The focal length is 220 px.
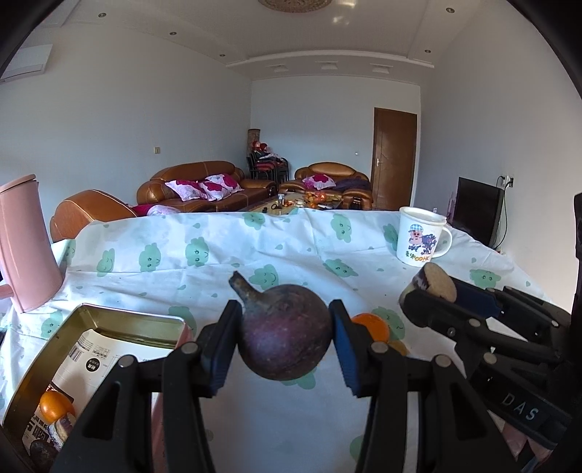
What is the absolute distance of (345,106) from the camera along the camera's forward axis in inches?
143.08

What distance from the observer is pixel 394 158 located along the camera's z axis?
370.7 cm

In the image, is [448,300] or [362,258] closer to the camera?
[448,300]

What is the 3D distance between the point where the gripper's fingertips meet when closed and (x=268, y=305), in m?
0.037

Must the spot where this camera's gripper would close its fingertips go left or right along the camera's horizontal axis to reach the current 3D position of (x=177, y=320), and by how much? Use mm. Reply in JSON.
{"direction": "left", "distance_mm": 93}

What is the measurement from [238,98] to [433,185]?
3.989 metres

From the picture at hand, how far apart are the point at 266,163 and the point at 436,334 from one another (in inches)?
164.34

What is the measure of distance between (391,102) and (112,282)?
482.3 centimetres

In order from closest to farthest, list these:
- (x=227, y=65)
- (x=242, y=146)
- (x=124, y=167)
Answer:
(x=124, y=167)
(x=227, y=65)
(x=242, y=146)

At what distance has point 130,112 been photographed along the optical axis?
1790 millimetres

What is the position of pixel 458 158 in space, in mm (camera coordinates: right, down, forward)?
(2201, -1145, 2009)

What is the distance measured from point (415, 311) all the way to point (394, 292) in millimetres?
204

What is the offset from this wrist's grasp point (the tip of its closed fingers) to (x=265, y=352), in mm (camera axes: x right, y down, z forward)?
(-8, 8, -45)

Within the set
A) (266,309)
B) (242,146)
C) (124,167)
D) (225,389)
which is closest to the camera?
(266,309)

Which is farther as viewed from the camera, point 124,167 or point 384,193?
point 384,193

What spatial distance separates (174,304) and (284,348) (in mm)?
228

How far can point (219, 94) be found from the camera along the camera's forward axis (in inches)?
125.04

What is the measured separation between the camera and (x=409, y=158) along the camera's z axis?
360.5cm

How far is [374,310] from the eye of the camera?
25.1 cm

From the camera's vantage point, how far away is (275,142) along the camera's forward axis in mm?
4332

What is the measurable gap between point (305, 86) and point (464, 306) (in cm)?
492.7

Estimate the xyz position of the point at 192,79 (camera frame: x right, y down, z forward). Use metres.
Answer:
(-1.436, -2.650, 2.504)

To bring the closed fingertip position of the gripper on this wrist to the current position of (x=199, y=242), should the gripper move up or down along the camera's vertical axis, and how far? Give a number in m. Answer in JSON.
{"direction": "up", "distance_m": 0.046}

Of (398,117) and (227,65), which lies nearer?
(227,65)

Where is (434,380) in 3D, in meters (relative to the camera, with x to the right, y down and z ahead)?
(0.052, 0.045, 0.054)

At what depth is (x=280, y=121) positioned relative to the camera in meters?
4.131

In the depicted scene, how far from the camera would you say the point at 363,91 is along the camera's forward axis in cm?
339.0
